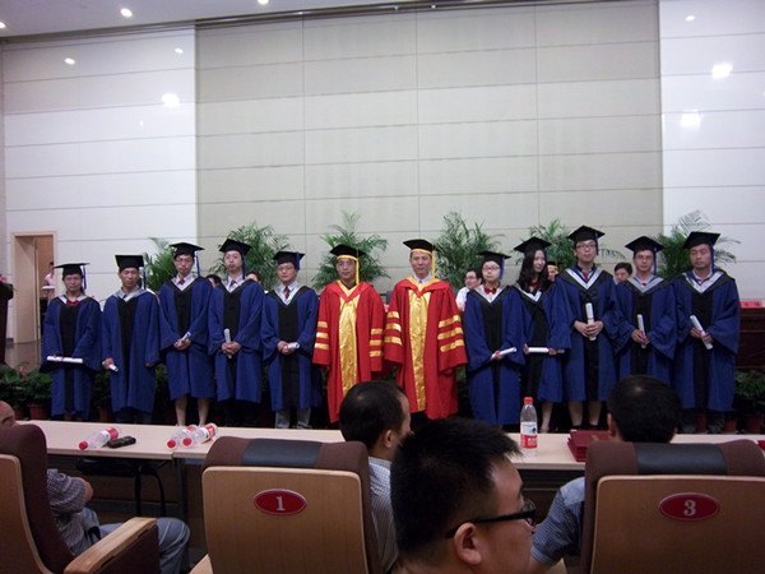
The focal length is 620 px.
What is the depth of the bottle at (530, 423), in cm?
248.0
